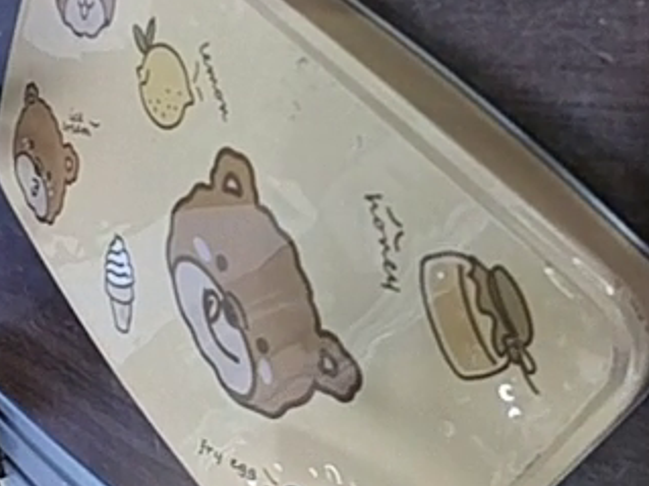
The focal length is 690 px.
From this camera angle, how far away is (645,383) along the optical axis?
0.09m

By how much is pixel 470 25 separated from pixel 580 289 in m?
0.05

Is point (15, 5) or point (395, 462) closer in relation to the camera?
point (395, 462)

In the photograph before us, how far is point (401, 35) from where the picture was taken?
0.365 ft

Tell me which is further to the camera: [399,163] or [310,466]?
[310,466]

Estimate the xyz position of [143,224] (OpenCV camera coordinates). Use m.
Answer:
(-0.043, -0.004, 0.160)

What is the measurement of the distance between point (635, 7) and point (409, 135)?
0.04 metres

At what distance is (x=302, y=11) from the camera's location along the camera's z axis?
111mm

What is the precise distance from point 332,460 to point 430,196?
0.06 m

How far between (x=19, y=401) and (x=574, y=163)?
281 millimetres

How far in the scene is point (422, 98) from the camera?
0.333ft

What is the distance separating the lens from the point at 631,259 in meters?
0.09

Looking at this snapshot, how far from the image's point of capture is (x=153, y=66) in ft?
0.48

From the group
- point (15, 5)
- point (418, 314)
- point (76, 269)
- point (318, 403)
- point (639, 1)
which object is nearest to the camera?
point (639, 1)

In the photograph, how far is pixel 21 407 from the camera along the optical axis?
0.30 metres

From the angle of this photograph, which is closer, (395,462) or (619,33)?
(619,33)

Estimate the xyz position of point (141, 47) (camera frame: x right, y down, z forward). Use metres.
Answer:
(-0.042, -0.043, 0.147)

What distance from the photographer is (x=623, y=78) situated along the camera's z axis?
0.09 metres

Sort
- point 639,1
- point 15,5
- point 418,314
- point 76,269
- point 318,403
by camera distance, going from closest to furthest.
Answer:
point 639,1
point 418,314
point 318,403
point 76,269
point 15,5

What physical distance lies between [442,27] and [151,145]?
0.242 feet

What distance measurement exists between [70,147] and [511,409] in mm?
136

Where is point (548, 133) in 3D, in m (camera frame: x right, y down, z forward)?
(0.033, -0.016, 0.099)

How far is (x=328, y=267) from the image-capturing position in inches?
4.72
